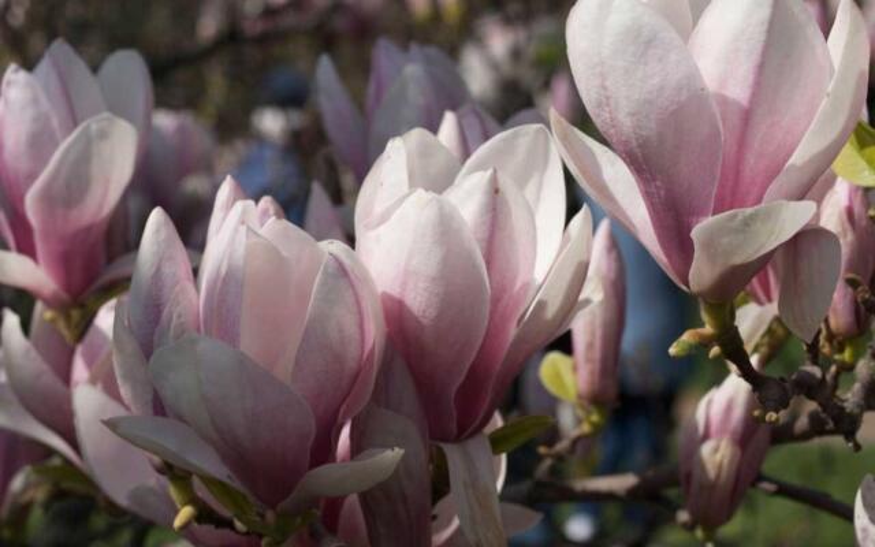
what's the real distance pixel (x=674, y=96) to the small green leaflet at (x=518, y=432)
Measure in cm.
13.4cm
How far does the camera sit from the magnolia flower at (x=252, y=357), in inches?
25.2in
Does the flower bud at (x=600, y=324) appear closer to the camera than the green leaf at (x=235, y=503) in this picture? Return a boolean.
False
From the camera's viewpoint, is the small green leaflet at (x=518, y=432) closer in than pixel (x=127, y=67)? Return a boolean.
True
